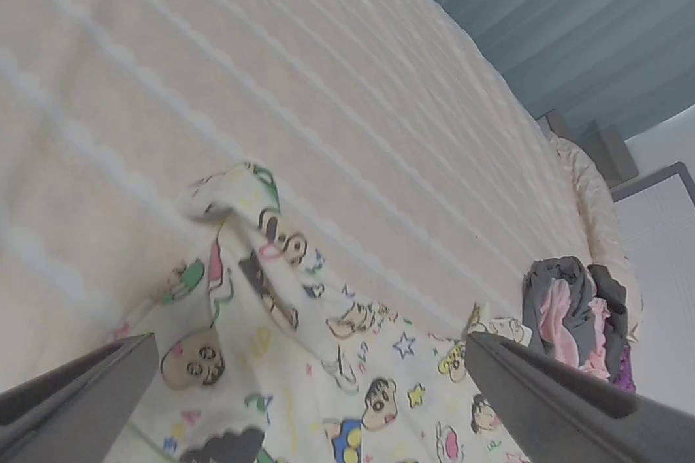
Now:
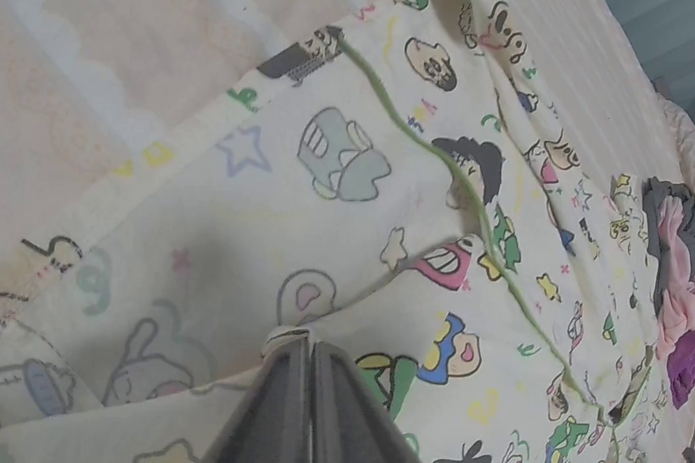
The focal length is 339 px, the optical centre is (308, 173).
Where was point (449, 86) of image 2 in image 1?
[215, 376]
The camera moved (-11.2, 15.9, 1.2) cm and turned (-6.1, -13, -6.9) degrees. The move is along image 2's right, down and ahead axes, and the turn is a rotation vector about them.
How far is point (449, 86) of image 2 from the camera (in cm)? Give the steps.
Same point in image 1: (215, 376)
Lens distortion: too large to triangulate
Estimated depth ≈ 20.3 cm
